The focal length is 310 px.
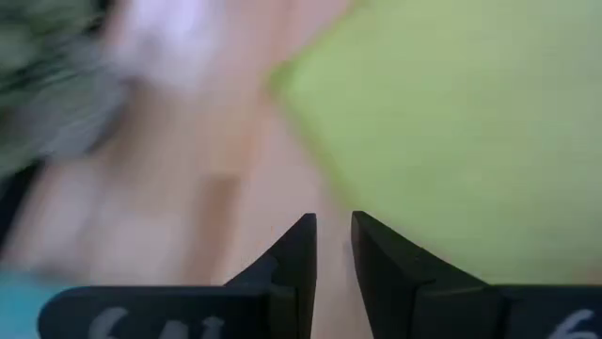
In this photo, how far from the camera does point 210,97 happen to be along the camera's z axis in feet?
0.646

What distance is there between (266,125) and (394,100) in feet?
0.227

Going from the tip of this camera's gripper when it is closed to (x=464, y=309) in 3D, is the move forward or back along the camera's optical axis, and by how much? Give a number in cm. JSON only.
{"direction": "back", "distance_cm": 6.7}

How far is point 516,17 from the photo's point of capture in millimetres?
126

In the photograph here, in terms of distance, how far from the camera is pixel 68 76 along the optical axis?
0.576 feet

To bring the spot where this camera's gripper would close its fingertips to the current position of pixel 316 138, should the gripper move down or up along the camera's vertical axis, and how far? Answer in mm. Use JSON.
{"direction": "up", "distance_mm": 36}

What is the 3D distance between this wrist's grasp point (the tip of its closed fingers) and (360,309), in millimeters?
39

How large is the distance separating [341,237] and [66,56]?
0.590 feet

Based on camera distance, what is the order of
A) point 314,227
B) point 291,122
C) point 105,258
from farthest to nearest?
point 105,258 > point 291,122 > point 314,227

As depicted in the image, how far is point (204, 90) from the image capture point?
20.1 cm

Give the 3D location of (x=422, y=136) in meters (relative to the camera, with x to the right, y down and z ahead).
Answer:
(0.051, -0.016, 0.129)

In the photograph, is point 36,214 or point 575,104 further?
point 36,214

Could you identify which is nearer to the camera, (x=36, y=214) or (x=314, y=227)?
(x=314, y=227)

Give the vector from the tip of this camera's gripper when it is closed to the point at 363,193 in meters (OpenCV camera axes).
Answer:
(0.016, -0.010, 0.024)

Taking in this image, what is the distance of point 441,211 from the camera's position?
0.385 ft

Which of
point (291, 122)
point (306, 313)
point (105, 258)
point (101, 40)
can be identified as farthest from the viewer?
point (101, 40)

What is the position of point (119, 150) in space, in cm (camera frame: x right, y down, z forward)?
(-13.6, -1.7, 22.5)

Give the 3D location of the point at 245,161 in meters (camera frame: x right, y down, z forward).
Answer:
(-0.032, -0.006, 0.169)

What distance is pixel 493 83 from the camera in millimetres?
123

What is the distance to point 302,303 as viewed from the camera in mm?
61

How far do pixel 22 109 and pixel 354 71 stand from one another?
0.586 ft

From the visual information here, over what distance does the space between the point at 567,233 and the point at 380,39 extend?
11.3cm

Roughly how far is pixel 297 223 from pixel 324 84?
92 mm

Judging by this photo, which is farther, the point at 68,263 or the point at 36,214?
the point at 36,214

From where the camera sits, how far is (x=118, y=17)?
0.955 ft

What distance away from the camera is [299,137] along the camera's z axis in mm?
157

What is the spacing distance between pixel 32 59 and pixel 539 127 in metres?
0.231
